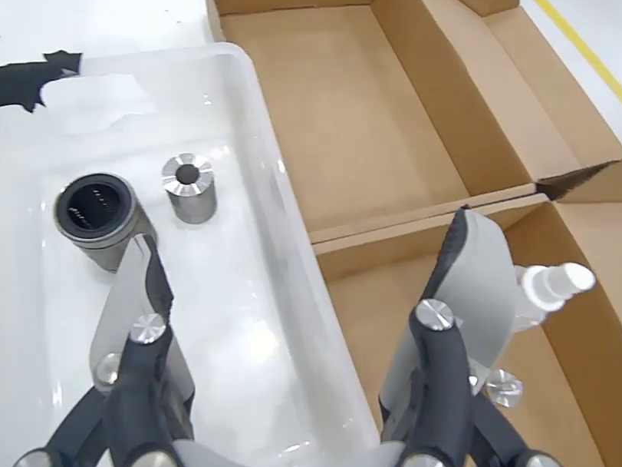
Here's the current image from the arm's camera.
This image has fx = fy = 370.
Question: Set the gripper width for the silver metal cylinder at (x=186, y=177): how wide is it? A rough figure will do.
Answer: 4 centimeters

Question: In terms of distance to the camera, which is greater: the cardboard box at (x=415, y=92) or the silver metal cylinder at (x=186, y=177)?
Answer: The cardboard box

Question: Work out how long the silver metal cylinder at (x=186, y=177) is. A rough figure will do.
Answer: 6 centimeters

